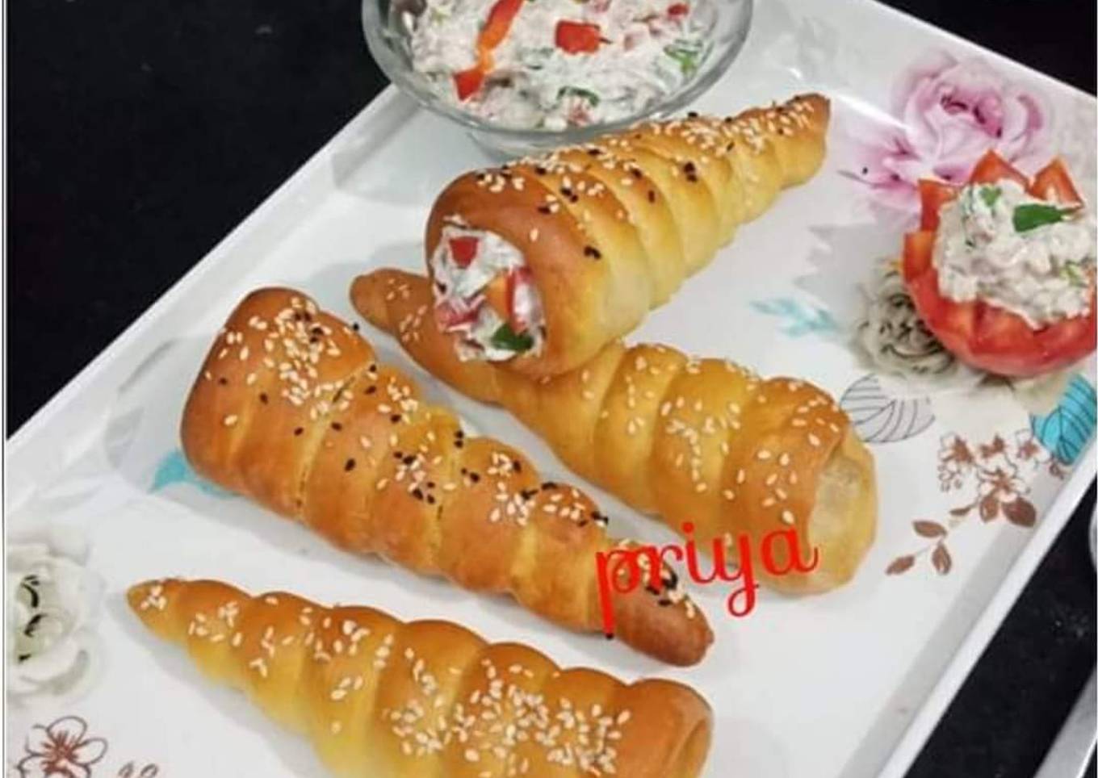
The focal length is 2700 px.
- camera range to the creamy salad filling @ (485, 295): 595 mm.
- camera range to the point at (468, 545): 580 mm.
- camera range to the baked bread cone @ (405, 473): 588 mm.
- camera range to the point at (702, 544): 594 mm.
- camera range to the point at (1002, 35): 719 mm.
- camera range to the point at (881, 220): 656 mm.
